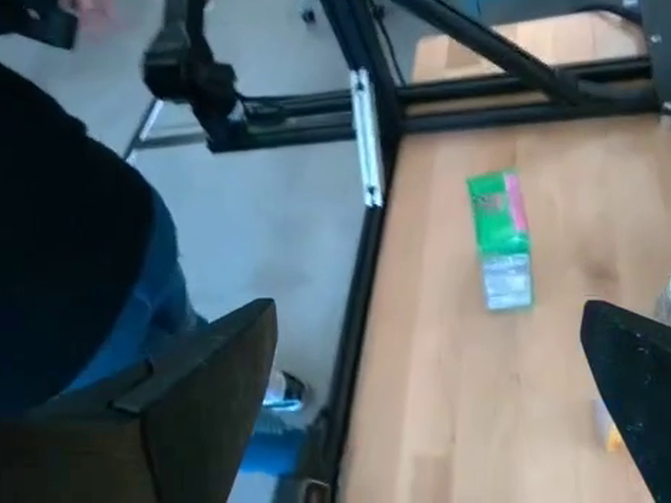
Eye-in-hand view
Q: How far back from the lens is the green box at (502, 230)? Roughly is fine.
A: 34 cm
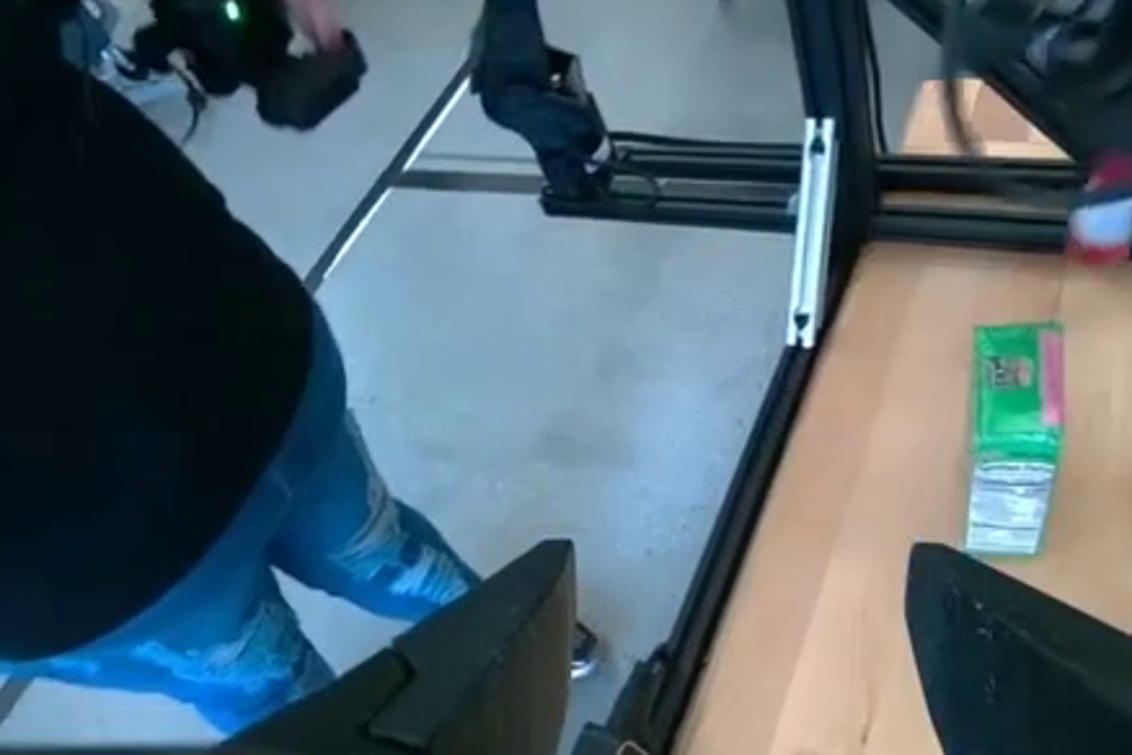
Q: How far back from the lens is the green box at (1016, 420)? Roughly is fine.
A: 38 cm
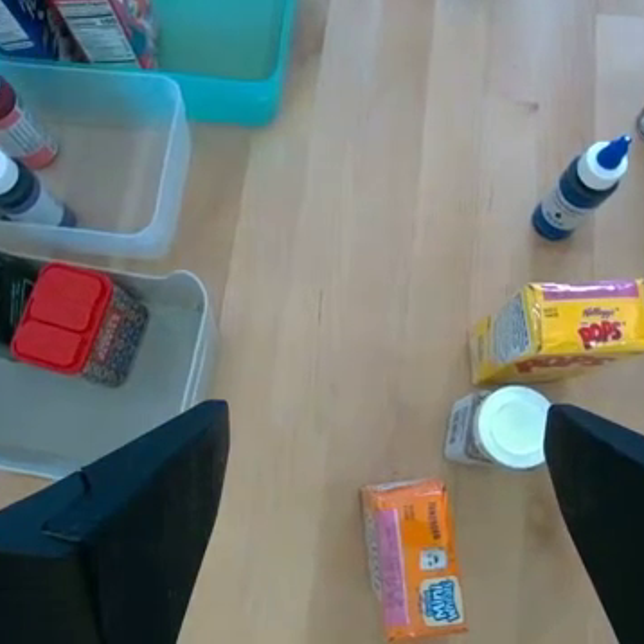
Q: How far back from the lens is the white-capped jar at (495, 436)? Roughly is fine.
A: 32 cm
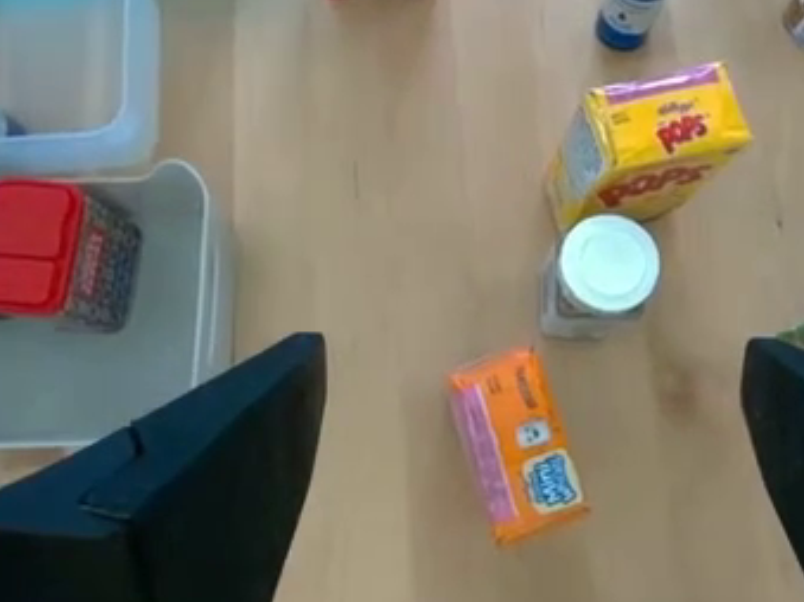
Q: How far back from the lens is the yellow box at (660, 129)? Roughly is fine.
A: 34 cm
